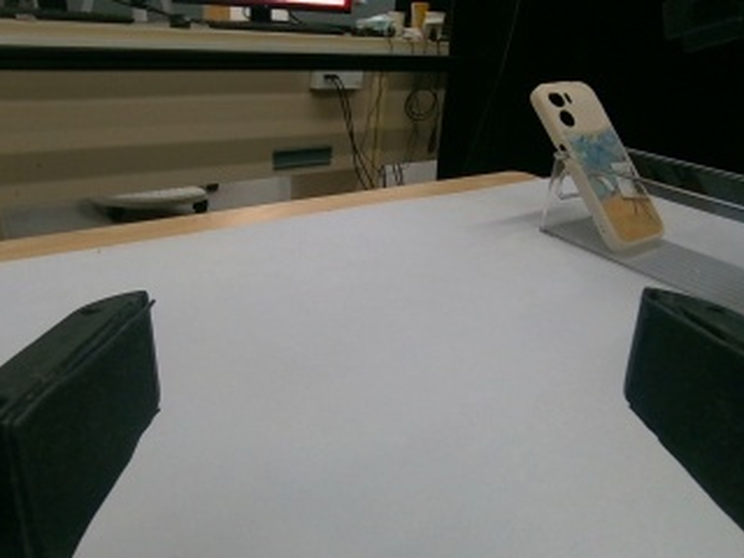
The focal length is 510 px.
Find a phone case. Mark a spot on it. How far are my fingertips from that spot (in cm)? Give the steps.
Where the fingertips would meet: pixel (381, 311), depth ≈ 11.4 cm
Phone case: pixel (568, 108), depth ≈ 45.8 cm
Ahead = object depth − fingertip depth = 45.8 − 11.4 = 34.4 cm
Right of the fingertips ≈ 20.0 cm
Down from the fingertips ≈ -16.3 cm
Straight-line distance = √(ahead² + right² + down²) = √(34.4² + 20.0² + (-16.3)²) = 43.0 cm
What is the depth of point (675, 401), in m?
0.082
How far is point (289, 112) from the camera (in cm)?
154.4
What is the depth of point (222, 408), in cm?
23.9
